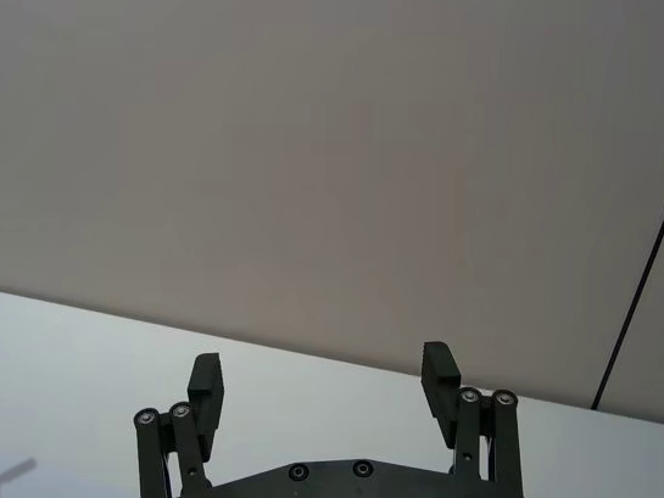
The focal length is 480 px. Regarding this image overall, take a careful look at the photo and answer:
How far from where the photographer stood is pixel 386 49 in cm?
36.5

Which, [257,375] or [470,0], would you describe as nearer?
[470,0]

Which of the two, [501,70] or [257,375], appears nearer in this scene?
[501,70]

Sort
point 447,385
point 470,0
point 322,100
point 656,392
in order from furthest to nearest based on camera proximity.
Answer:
point 656,392
point 322,100
point 470,0
point 447,385

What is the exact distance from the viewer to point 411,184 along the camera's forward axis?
41.2cm

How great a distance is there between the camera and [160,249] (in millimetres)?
470

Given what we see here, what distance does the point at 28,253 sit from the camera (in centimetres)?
49.9

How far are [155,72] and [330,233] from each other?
0.685ft

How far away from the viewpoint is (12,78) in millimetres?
428

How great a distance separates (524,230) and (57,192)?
0.44 meters

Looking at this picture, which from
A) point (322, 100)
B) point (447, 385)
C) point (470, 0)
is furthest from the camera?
point (322, 100)

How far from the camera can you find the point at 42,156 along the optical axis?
454 mm

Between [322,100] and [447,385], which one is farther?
[322,100]

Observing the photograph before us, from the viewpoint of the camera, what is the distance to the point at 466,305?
447 mm

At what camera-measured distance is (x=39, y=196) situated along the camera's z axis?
470 mm

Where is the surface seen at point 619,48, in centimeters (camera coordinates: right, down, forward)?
(20.0, -14.0, 33.5)

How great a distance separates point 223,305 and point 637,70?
401mm

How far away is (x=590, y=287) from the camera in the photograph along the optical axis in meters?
0.43

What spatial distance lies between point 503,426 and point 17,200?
514 mm

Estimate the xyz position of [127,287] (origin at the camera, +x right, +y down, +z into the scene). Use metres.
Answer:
(-0.215, 0.041, 0.495)

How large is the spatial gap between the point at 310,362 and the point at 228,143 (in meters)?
0.22

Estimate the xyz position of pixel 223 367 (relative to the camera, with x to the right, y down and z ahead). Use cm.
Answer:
(-10.2, 11.1, 44.9)

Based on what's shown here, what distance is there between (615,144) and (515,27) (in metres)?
0.12
